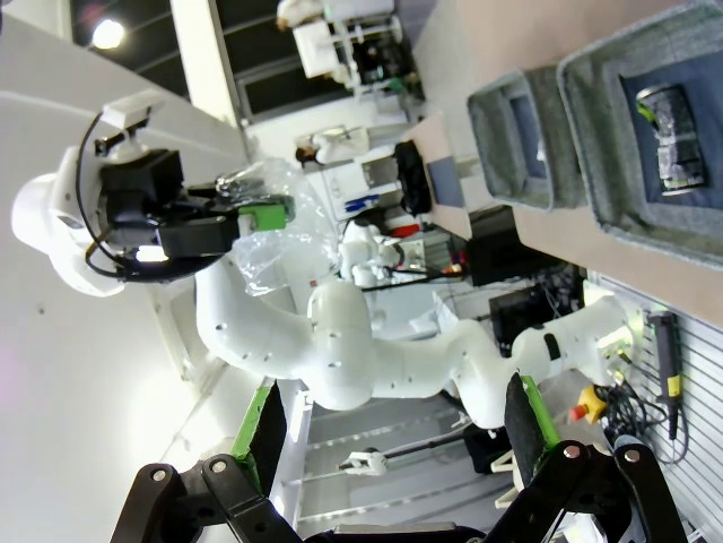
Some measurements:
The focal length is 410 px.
How far does pixel (586, 299) lie from the point of view of this shot? Tell me briefly.
=> The distance from the camera to pixel (586, 299) is 907 mm.
What's the distance to pixel (682, 268) from the camera position? Tell me briefly.
=> The camera is separated from pixel (682, 268) by 395 mm.
How far away does pixel (619, 475) sit from the point where this was shot? Answer in a sentence.
=> From where the picture was taken, pixel (619, 475) is about 83 mm away.
Which sits further from the lens, pixel (411, 372) or pixel (624, 149)? Answer in a sentence.
=> In terms of distance to the camera, between pixel (624, 149) and pixel (411, 372) the larger belongs to pixel (411, 372).
Work out how far pixel (193, 155) is from the camera's viewpoint. Tell me briefly.
=> The scene depth at pixel (193, 155) is 3800 mm.
What's the depth to pixel (646, 489)? Answer in a sentence.
=> As far as I can tell, pixel (646, 489) is 73 mm from the camera.
